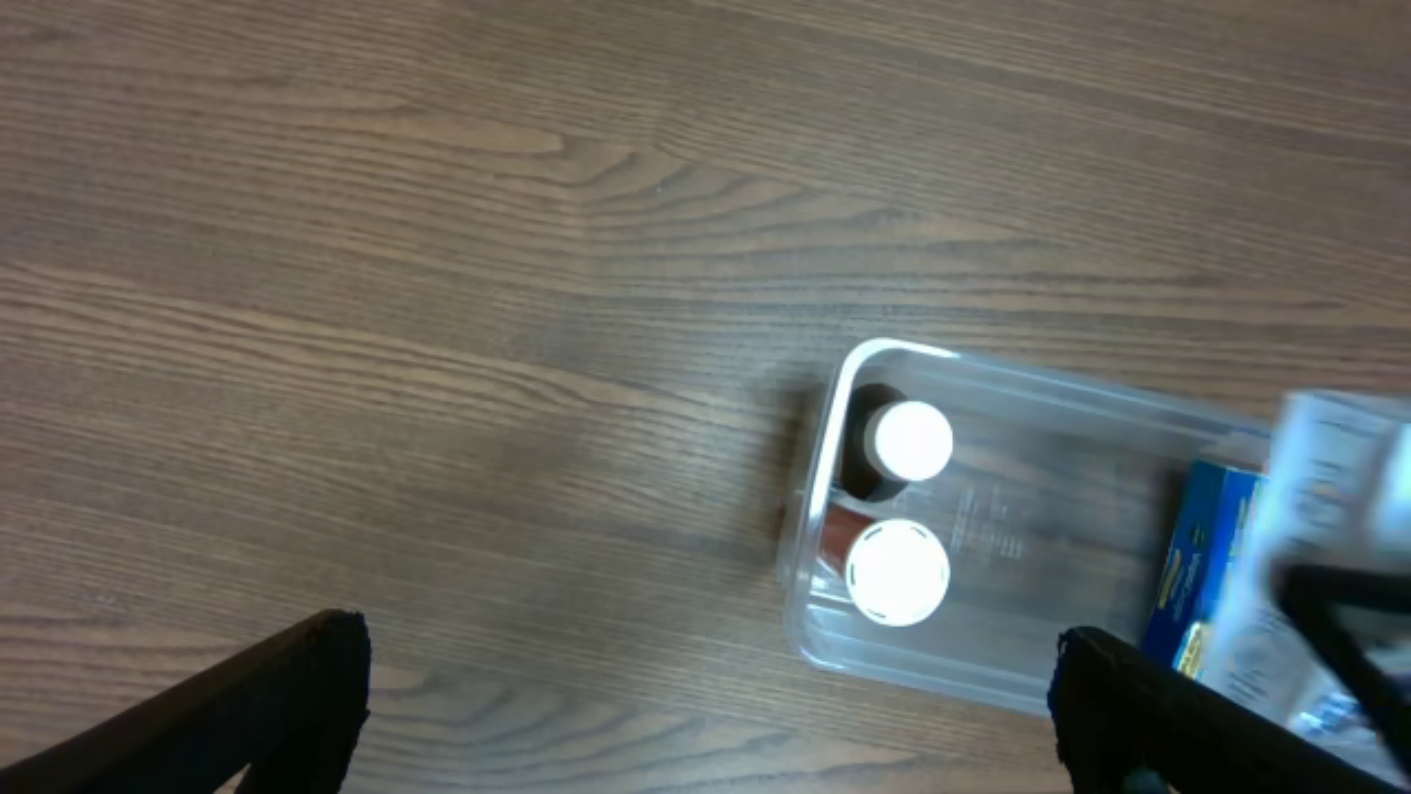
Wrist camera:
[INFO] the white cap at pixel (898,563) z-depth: 23.3 centimeters
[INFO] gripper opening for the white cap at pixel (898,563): 3.4 centimeters
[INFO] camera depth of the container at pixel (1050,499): 38.5 centimeters
